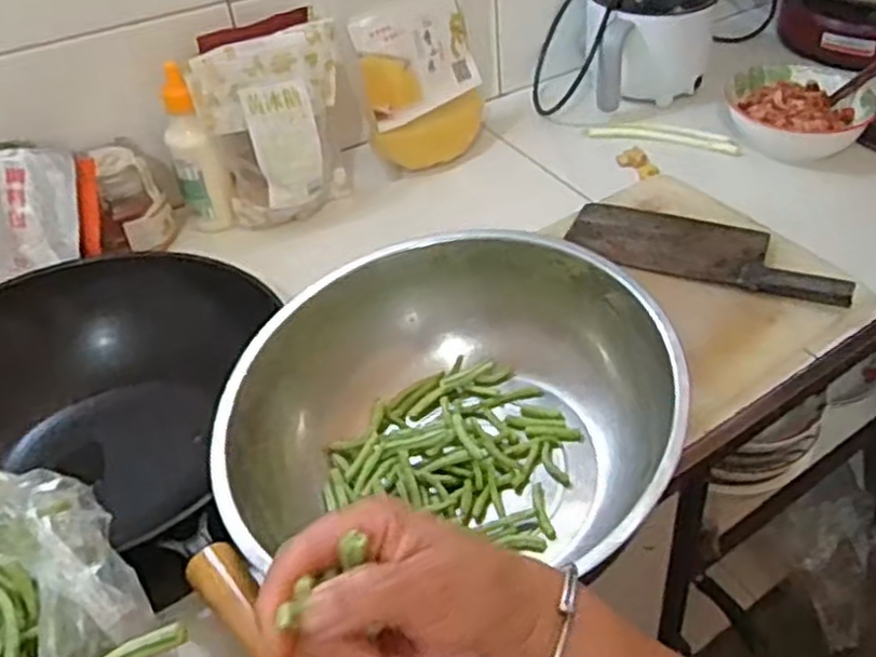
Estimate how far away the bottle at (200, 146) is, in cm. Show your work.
Edge pixels: (165, 64), (220, 231)
Physical size ≈ 17.8 cm
Size in the image = √((220 − 165)² + (231 − 64)²) = 176 px
Focal length ≈ 810 px
Distance = focal length × physical size / size in the image = 810 × 17.8 / 176 = 81.9 cm
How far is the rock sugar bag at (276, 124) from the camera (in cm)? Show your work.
Edge pixels: (253, 38), (304, 218)
Physical size ≈ 19.3 cm
Size in the image = √((304 − 253)² + (218 − 38)²) = 187 px
Distance = focal length × physical size / size in the image = 810 × 19.3 / 187 = 83.6 cm
